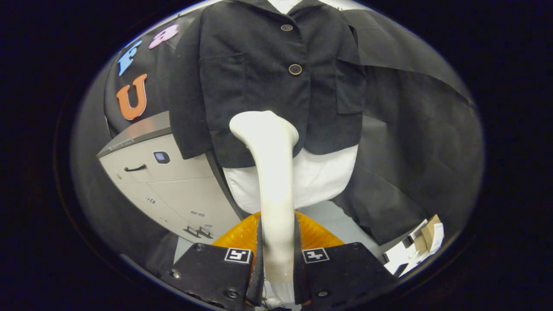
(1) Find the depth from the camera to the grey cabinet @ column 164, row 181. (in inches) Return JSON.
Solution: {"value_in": 10.7}
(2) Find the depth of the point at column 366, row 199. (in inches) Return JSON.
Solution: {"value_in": 34.5}
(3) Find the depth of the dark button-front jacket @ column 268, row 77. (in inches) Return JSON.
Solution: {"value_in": 7.5}
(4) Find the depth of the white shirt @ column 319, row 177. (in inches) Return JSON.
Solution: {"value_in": 12.6}
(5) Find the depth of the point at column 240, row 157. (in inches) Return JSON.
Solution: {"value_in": 9.3}
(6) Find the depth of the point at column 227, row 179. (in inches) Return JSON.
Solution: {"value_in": 10.7}
